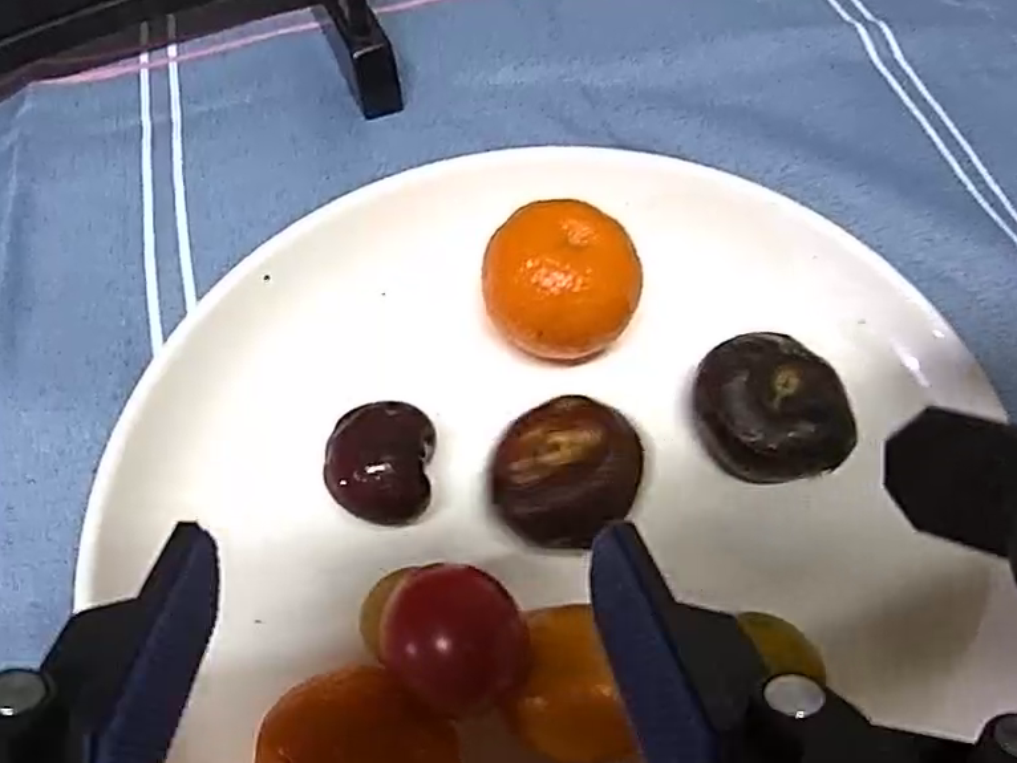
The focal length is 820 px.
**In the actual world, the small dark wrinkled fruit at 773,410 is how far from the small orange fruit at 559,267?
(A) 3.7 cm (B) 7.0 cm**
(B) 7.0 cm

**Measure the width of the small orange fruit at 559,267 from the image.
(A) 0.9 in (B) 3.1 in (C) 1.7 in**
(C) 1.7 in

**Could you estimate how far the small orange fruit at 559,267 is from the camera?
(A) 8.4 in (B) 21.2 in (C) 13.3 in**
(A) 8.4 in

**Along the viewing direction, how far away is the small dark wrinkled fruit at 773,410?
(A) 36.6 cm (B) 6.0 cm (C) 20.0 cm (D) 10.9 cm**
(C) 20.0 cm

